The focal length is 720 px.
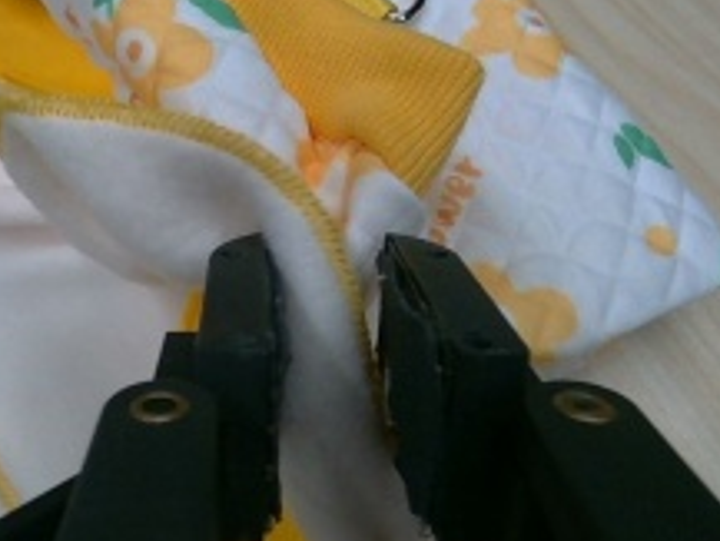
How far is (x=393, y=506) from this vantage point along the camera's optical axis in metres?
0.09

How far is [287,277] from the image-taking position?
0.303 ft

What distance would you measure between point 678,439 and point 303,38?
0.12m

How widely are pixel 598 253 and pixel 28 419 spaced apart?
0.13 m

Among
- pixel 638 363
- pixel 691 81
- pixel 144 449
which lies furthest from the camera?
pixel 691 81

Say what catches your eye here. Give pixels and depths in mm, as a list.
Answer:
- garment (127, 207): 96 mm

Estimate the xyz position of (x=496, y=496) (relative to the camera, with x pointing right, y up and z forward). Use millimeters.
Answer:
(13, -23, 75)

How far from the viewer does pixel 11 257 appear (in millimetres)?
166

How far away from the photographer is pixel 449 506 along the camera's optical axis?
0.248 ft

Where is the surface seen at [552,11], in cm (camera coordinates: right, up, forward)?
(5.4, 7.3, 21.0)

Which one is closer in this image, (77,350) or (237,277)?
(237,277)

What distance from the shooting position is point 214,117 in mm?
98

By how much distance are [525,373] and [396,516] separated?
0.03 metres

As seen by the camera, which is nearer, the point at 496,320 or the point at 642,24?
the point at 496,320

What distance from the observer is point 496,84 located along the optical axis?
0.533ft

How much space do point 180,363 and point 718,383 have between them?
0.451 feet

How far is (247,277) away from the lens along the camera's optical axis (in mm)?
86

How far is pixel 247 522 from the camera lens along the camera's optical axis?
73 mm
